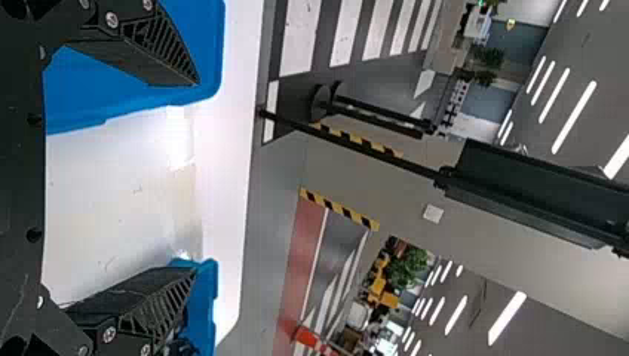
> How far from the camera would you say the surface at column 420, row 43 is?
1. 5.21 meters
2. 8.02 meters
1. 5.21 meters
> How far from the camera would you say the surface at column 595, row 192 is?
1. 0.45 meters
2. 1.40 meters
3. 2.46 meters
4. 0.80 meters
2. 1.40 meters
> How far from the camera would you say the surface at column 336, row 175 is?
1. 1.46 meters
2. 0.76 meters
3. 5.38 meters
4. 2.80 meters
4. 2.80 meters
> How far from the camera would you say the surface at column 367, row 304 is?
1. 9.76 meters
2. 6.63 meters
1. 9.76 meters
> How far from the camera would you say the surface at column 606, row 137 is?
1. 1.79 meters
2. 3.85 meters
3. 0.83 meters
4. 0.39 meters
2. 3.85 meters
> How far from the camera would you say the surface at column 350, row 134 is?
1. 2.67 meters
2. 0.74 meters
3. 1.40 meters
1. 2.67 meters
> Depth reading at the surface at column 365, row 218?
1. 1.47 meters
2. 2.81 meters
3. 10.22 meters
4. 5.35 meters
2. 2.81 meters
